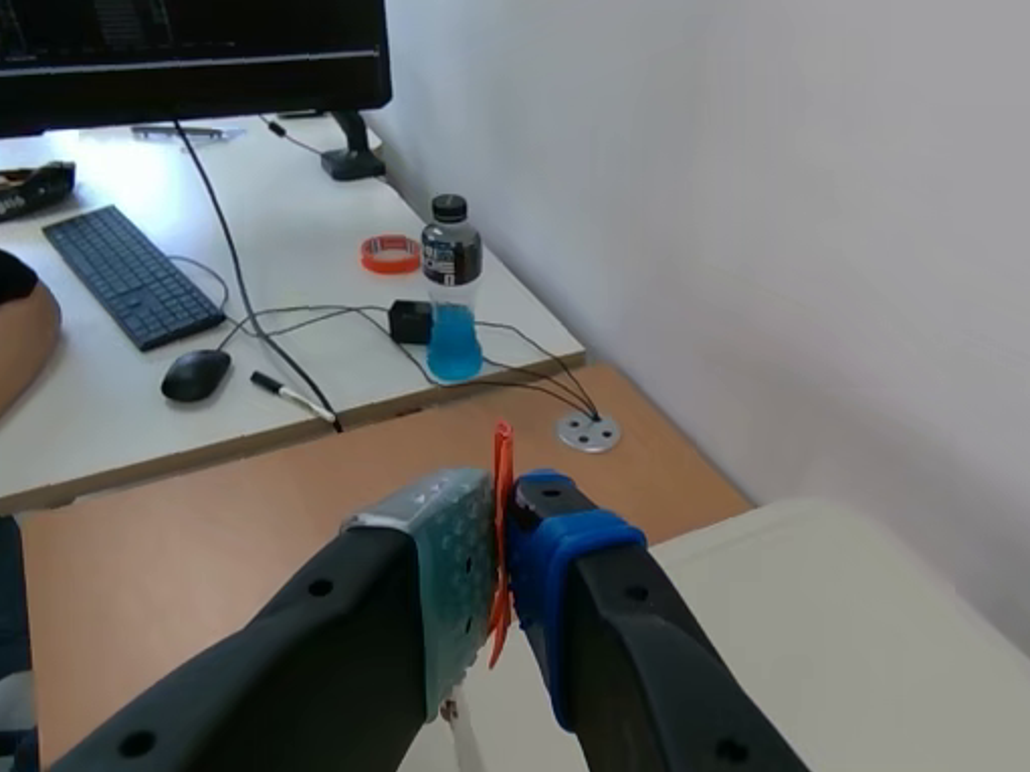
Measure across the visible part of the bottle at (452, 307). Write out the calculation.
Actual size ≈ 22.9 cm
Edges: (452, 195), (452, 380)
Apparent size = 380 - 195 = 185 px
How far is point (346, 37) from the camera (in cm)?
115.4
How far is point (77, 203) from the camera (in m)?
1.273
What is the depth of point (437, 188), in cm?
140.6
